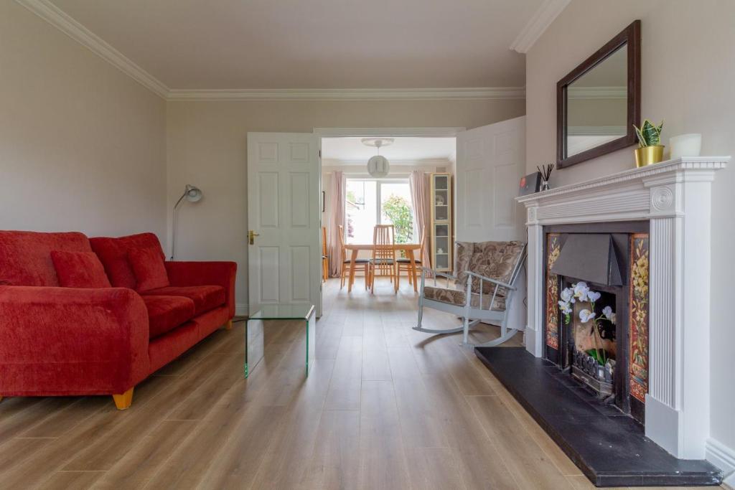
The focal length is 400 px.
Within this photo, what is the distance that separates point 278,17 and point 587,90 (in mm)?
2217

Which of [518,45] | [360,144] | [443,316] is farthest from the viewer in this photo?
[360,144]

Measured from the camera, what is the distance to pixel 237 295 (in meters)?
4.52

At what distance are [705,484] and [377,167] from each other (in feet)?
18.9

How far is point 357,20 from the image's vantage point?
9.87ft

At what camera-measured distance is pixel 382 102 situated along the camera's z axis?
4.45 metres

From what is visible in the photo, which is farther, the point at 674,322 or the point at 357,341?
the point at 357,341

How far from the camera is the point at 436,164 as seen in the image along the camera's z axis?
8531 mm

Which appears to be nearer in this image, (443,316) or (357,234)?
(443,316)

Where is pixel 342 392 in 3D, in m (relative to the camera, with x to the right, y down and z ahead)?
(-0.15, 0.86, 2.31)

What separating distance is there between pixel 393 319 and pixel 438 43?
8.79 ft

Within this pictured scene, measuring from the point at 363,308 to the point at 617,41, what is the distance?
11.8 feet

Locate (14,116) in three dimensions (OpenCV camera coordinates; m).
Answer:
(-2.31, -0.84, 2.60)

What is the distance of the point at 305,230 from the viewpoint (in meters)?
4.38

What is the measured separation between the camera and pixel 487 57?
3625 mm

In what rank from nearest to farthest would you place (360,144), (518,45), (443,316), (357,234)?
(518,45) → (443,316) → (360,144) → (357,234)

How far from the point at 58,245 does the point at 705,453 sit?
3.59 m

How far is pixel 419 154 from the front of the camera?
8016 mm

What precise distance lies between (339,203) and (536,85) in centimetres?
572

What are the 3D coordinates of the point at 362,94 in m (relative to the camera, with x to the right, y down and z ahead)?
(-0.05, -1.68, 4.41)

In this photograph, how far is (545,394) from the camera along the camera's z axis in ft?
7.00

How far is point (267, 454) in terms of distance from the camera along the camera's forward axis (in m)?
1.65

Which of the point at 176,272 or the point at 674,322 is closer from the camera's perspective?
the point at 674,322
